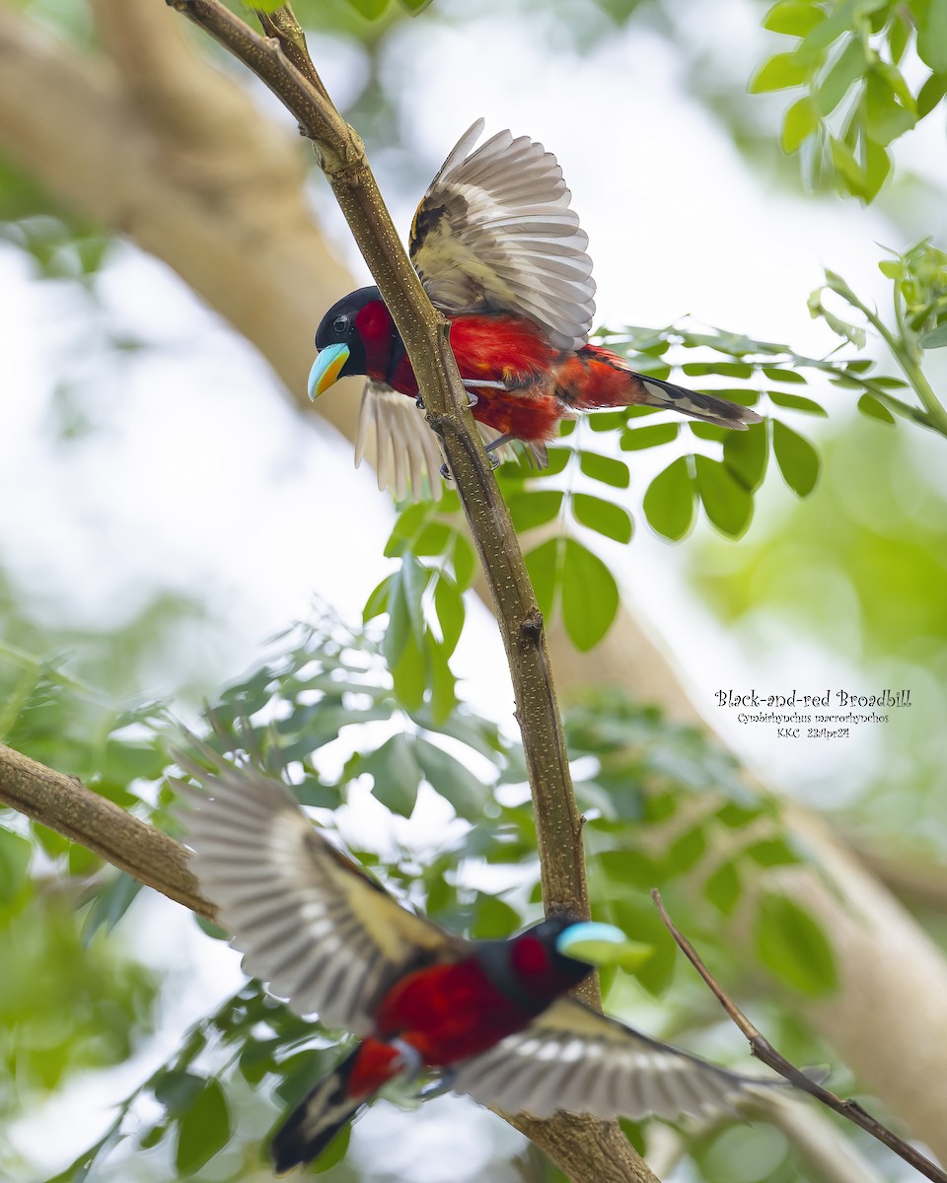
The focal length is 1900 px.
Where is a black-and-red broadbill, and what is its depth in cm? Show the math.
Location: (419, 980)
Endpoints: (187, 838), (732, 1112)
Span in pixels = √((732 - 187)² + (1112 - 838)²) = 610 px
Physical span ≈ 29.0 cm
Distance = focal length × physical span / span in pixels = 1900 × 29.0 / 610 = 90.3 cm
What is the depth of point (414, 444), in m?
1.27
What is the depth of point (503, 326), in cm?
117.0
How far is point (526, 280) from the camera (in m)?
1.10
